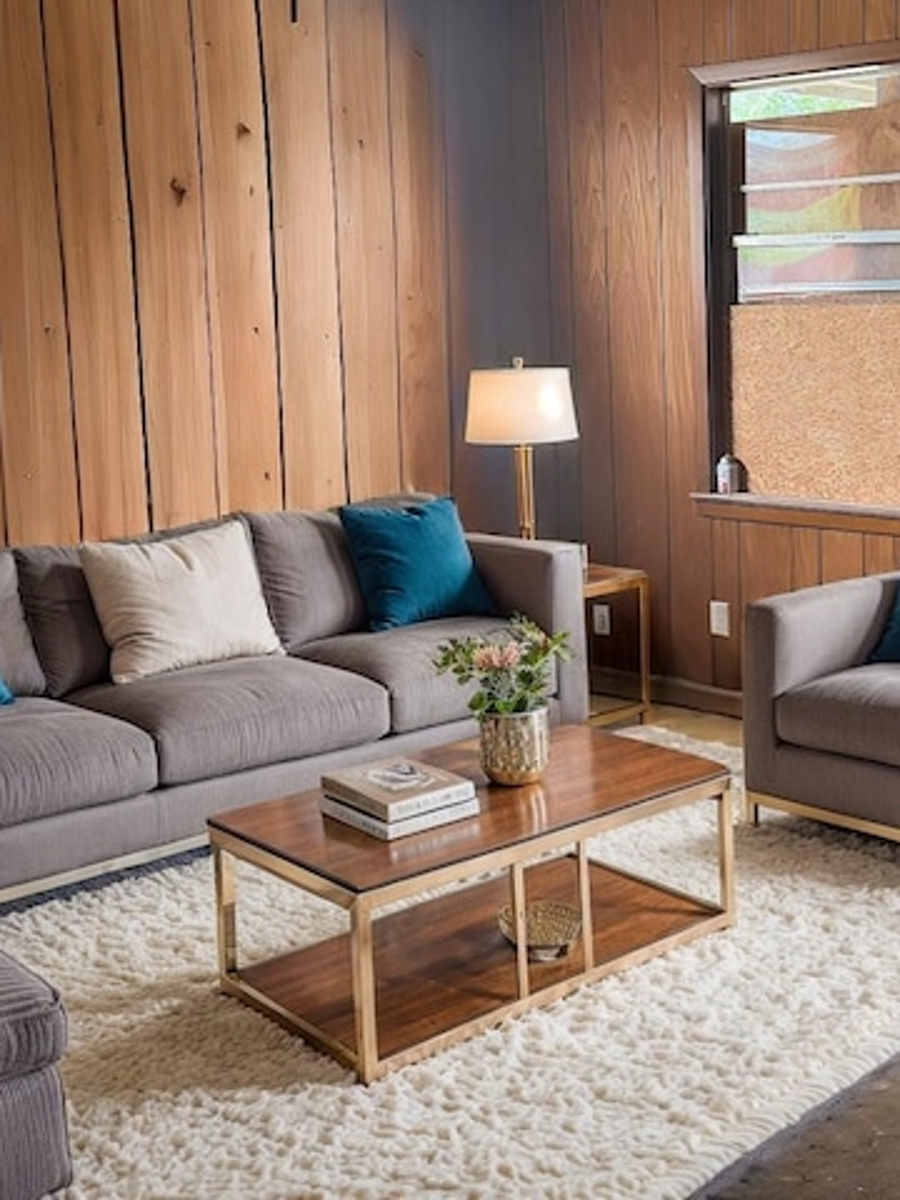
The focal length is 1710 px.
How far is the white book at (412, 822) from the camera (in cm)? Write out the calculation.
Opposite edges: (321, 812), (479, 813)
Actual span: about 31.6 cm
Span in pixels = sqrt((479 - 321)^2 + (813 - 812)^2) = 158 px
Depth = focal length * actual span / span in pixels = 1710 * 31.6 / 158 = 342.0 cm
